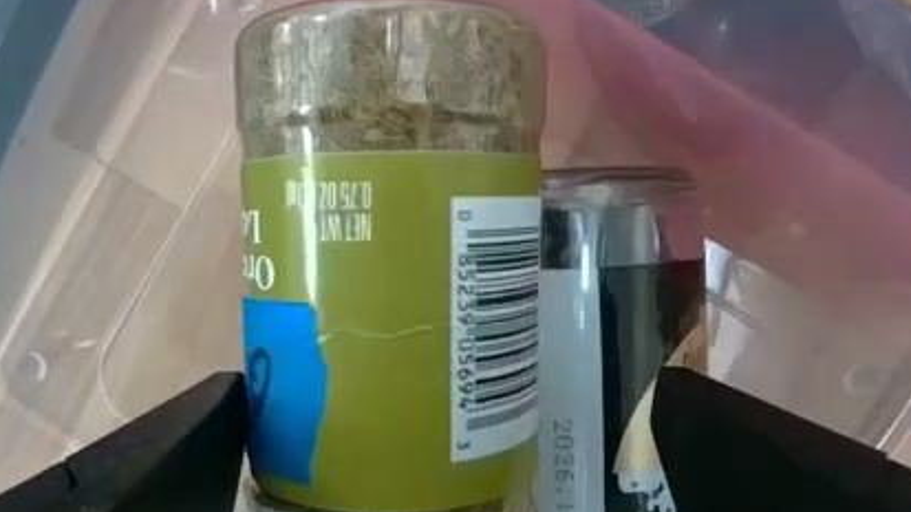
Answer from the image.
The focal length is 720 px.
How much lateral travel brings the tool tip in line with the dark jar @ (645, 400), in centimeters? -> 3.0 to the right
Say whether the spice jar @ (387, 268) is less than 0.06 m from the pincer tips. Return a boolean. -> True
